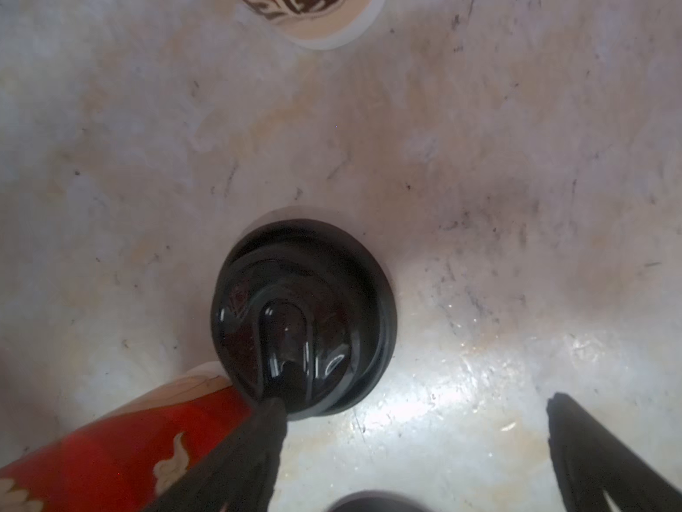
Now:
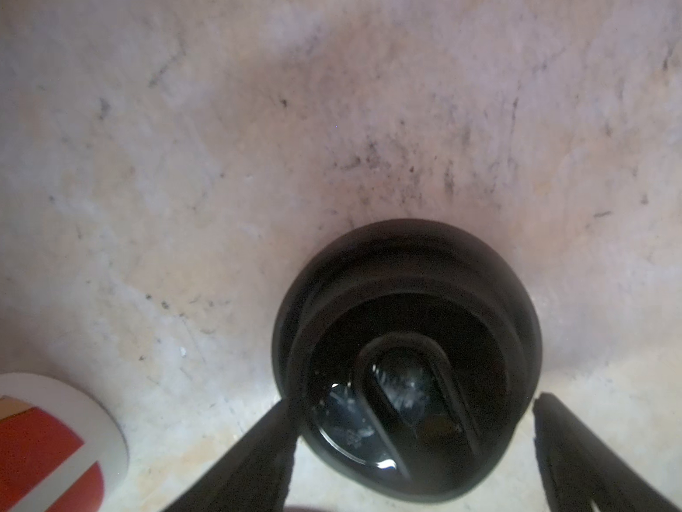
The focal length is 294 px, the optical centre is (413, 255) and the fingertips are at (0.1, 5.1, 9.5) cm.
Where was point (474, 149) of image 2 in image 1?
[543, 215]
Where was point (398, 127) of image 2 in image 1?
[485, 201]
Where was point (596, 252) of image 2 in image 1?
[649, 295]
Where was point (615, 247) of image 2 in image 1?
[667, 291]
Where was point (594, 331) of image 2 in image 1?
[652, 363]
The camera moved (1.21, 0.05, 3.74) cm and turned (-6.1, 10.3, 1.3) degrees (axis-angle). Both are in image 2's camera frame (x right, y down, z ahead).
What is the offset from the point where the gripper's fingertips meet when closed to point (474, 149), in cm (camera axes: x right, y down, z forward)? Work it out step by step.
Same point in image 1: (543, 215)
Lens distortion: small, but non-square pixels can throw off triangulation
Estimated depth ~ 9.0 cm
Right of the camera ~ 1.9 cm
Down from the camera ~ -3.0 cm
Offset = (right, down, depth) - fingertips = (1.9, -3.0, 9.0) - (0.1, 5.1, 9.5) = (1.8, -8.1, -0.5) cm
Between the fingers? no
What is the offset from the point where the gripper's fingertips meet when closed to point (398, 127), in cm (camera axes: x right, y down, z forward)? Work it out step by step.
Same point in image 1: (485, 201)
Lens distortion: small, but non-square pixels can throw off triangulation
Estimated depth ~ 8.8 cm
Right of the camera ~ -0.5 cm
Down from the camera ~ -3.5 cm
Offset = (right, down, depth) - fingertips = (-0.5, -3.5, 8.8) - (0.1, 5.1, 9.5) = (-0.6, -8.6, -0.7) cm
Between the fingers? no
